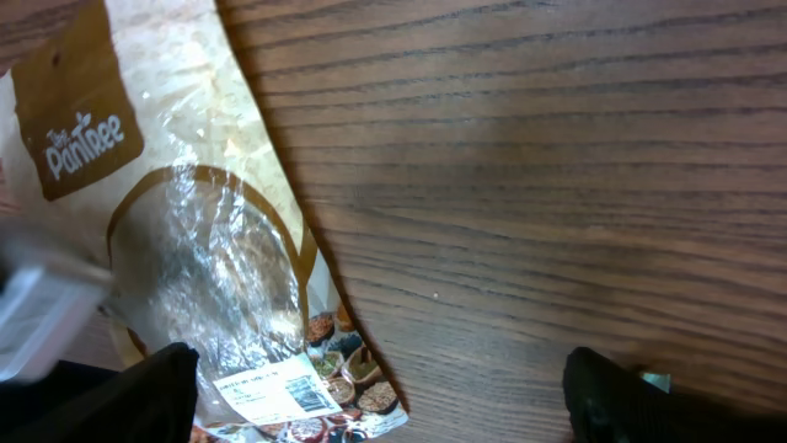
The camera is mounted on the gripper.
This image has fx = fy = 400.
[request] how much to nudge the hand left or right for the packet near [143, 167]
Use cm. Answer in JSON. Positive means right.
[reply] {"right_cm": -10.5}
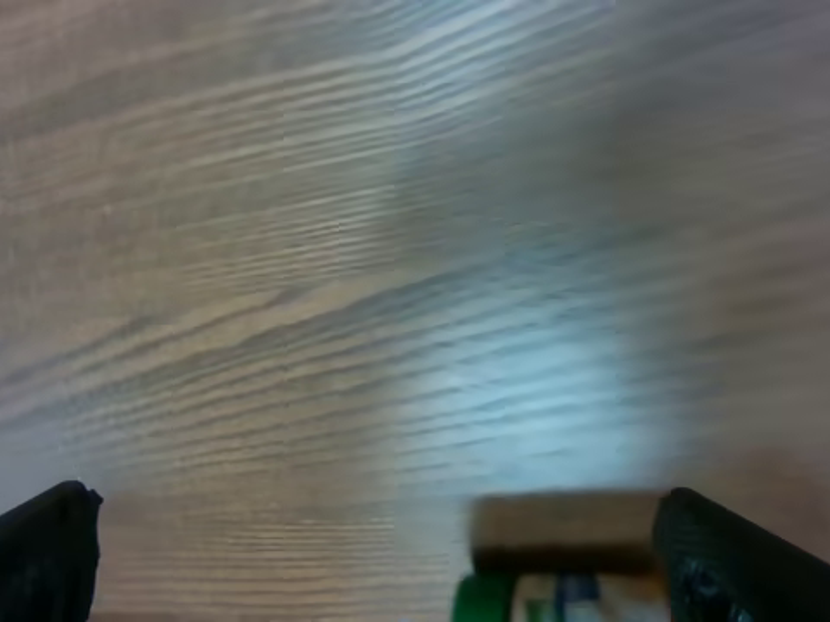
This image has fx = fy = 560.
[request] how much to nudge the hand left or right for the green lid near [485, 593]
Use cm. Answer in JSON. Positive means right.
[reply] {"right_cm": 4.0}
